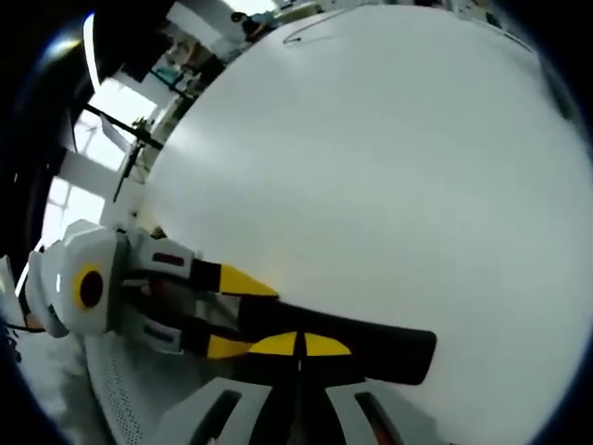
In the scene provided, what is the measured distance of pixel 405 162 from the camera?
0.141 metres

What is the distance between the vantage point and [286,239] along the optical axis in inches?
7.04

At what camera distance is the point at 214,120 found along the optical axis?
370 millimetres

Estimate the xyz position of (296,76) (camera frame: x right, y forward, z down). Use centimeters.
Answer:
(-0.3, 26.8, -30.0)

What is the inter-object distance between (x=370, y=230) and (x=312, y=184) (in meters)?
0.073

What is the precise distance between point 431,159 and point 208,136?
414 mm

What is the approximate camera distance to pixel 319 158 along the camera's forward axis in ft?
0.611

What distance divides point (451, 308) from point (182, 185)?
1.474 ft

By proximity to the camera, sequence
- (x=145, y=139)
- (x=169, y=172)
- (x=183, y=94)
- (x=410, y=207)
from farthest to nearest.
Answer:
(x=183, y=94)
(x=145, y=139)
(x=169, y=172)
(x=410, y=207)

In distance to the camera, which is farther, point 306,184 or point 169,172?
point 169,172

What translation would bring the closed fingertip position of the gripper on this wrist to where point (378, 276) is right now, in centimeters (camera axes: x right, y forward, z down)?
(4.6, 0.3, -2.9)

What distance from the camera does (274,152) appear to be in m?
0.223

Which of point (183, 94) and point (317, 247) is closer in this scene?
point (317, 247)

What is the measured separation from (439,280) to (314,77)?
333 mm

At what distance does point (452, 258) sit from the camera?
105 mm

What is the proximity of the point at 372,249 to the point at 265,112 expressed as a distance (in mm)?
274

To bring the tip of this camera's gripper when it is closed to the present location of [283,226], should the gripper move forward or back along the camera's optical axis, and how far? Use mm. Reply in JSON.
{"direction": "forward", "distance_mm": 57}

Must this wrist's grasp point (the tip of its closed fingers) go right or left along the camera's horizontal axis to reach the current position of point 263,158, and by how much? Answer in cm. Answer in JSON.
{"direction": "left", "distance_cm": 5.5}

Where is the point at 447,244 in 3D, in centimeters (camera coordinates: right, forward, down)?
(10.5, 10.9, 0.3)

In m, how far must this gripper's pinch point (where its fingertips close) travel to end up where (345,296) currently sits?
0.030

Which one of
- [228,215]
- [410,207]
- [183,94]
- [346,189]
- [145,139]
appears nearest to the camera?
[410,207]

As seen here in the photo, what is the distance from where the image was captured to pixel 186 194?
0.317 meters

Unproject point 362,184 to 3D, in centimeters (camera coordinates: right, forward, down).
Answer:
(5.4, 15.5, -4.6)

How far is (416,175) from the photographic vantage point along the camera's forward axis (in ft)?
0.438

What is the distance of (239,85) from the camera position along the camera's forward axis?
389 millimetres

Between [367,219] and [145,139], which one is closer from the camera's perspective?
[367,219]

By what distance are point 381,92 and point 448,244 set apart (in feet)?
0.632
